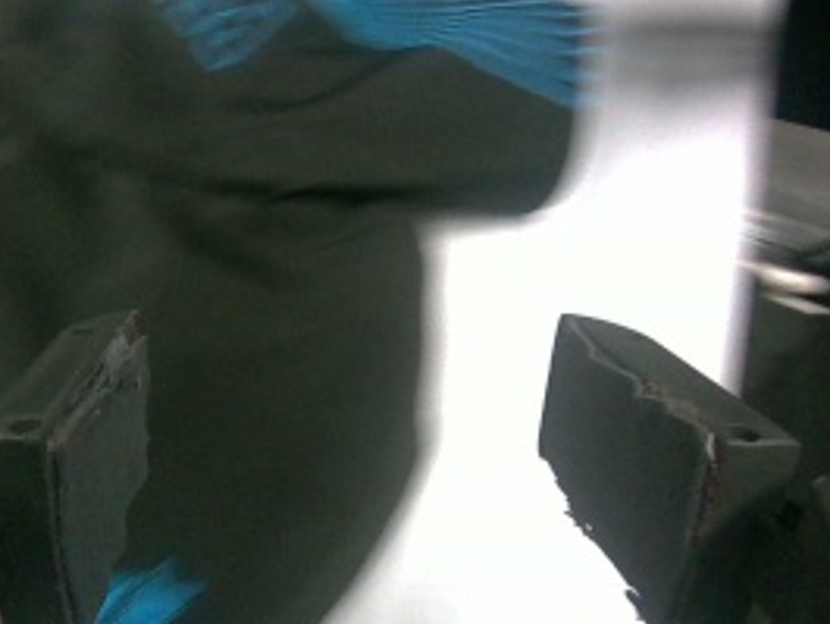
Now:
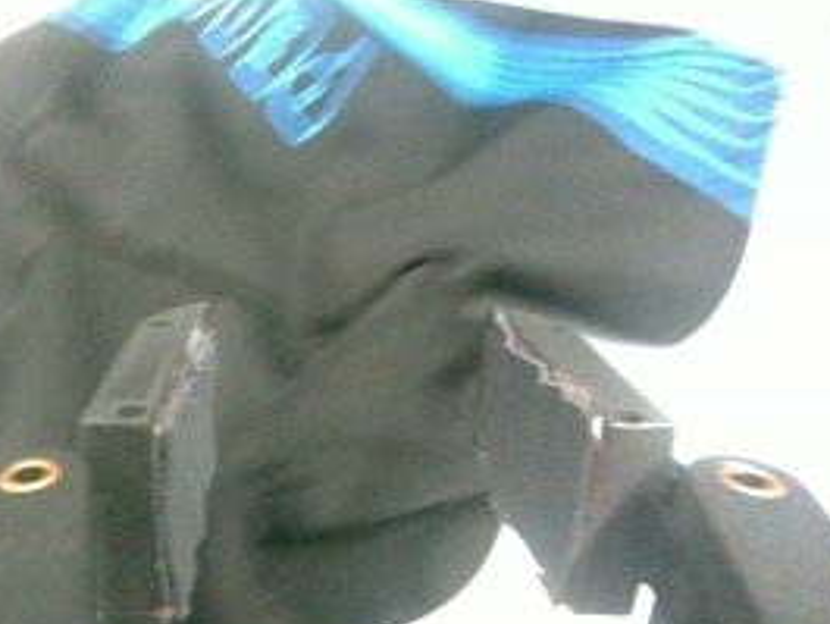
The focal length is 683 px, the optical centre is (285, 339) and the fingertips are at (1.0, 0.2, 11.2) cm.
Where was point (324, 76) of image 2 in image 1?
[243, 21]
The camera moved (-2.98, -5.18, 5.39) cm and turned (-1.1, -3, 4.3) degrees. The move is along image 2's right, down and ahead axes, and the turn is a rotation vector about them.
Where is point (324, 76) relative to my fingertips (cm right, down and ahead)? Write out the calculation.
Match in image 1: (243, 21)
Lens distortion: small
With the camera's turn undone = (243, 21) rotated by (1.1, 3, -4.3) degrees = (254, 9)
Shift in x = 254 - 324 = -70 px
Pixels from centre = 254 - 285 = -31 px
Depth = (focal length * move right - pixels from centre * move ahead) / shift = (683 * (-2.98) - (-31) * 5.39) / (-70) = (-2035.34 - (-167.09)) / (-70) = -1868.25 / (-70) = 26.7 cm
Right of the camera = (x - centre x) * depth / focal length = (324 - 285) * 26.7 / 683 = 1.5 cm
Down from the camera = (y - centre y) * depth / focal length = (76 - 339) * 26.7 / 683 = -10.3 cm
Offset = (right, down, depth) - fingertips = (1.5, -10.3, 26.7) - (1.0, 0.2, 11.2) = (0.5, -10.5, 15.5) cm
Between the fingers? no
